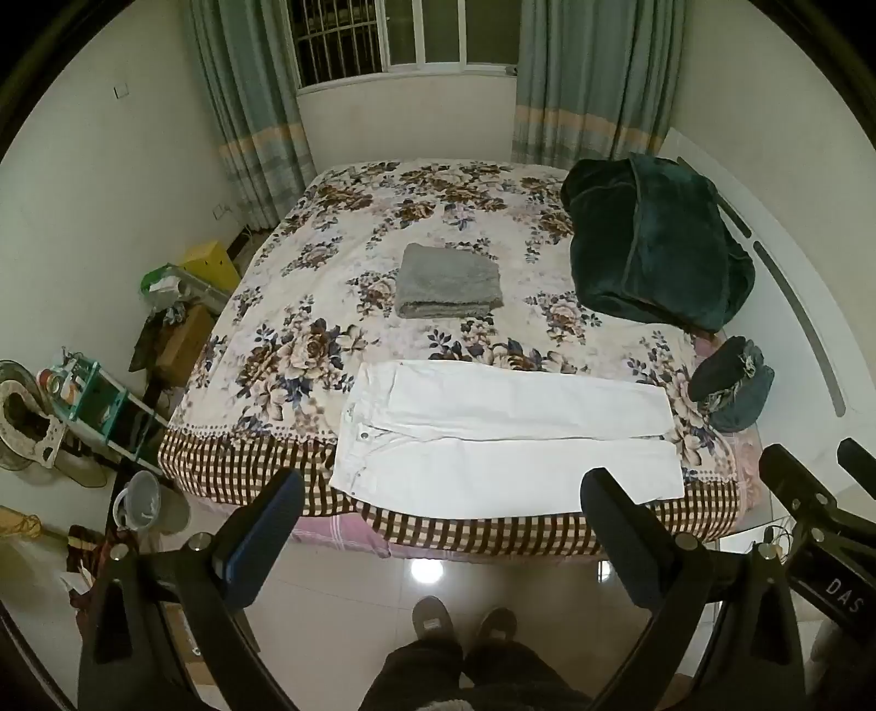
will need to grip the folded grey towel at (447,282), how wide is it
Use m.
roughly 0.319m
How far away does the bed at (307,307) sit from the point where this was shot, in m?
roughly 1.074m
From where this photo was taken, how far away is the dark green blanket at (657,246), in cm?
roughly 88.0cm
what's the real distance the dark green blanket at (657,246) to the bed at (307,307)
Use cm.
roughly 119.2cm
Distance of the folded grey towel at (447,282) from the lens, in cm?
roughly 98.7cm
